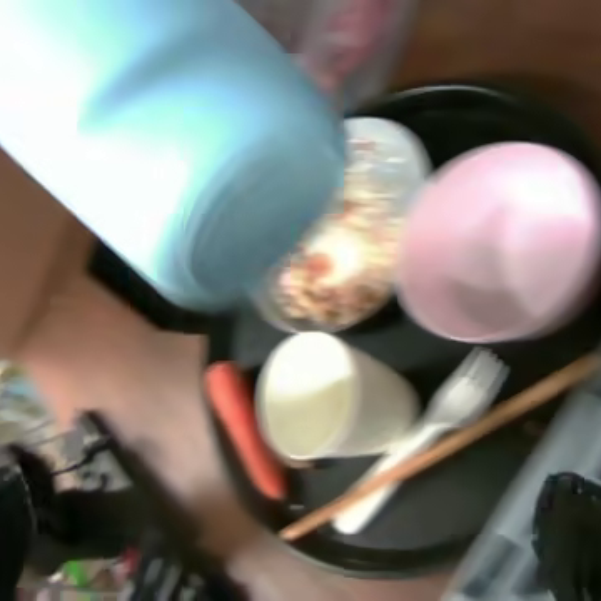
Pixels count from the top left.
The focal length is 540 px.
Q1. Panning which way, right or left, would bring the shallow black tray at <463, 117> through the centre of the view before it exits?
A1. right

Q2. As the wrist camera sees it, which direction, right or left, takes the gripper away from contact with the carrot?
A2. right

Q3. A crop window starts centred on the image; to move it farther from the shallow black tray at <463, 117>, should it slide left or right?
A3. left

